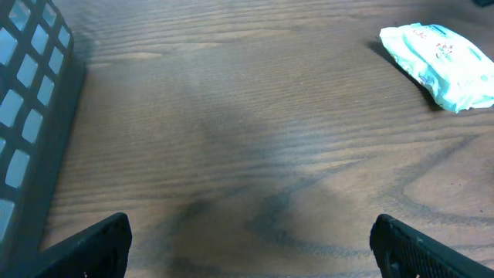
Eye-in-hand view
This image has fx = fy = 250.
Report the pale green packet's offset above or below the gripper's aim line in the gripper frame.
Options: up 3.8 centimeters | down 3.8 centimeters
up 3.8 centimeters
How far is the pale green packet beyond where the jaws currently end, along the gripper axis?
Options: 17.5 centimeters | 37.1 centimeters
17.5 centimeters
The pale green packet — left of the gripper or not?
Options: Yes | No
No
